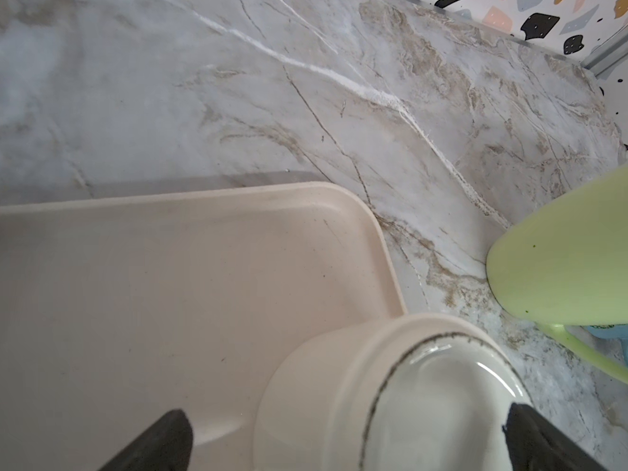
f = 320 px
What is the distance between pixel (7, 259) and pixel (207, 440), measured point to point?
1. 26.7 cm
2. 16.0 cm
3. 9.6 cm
3
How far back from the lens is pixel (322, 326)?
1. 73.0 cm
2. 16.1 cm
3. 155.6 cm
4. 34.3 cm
2
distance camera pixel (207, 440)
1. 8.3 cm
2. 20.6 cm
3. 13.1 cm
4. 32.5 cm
3
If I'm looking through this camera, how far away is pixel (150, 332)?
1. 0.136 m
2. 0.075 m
1
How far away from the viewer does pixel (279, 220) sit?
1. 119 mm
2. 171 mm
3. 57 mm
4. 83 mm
2
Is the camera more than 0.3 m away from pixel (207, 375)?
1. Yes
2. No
2
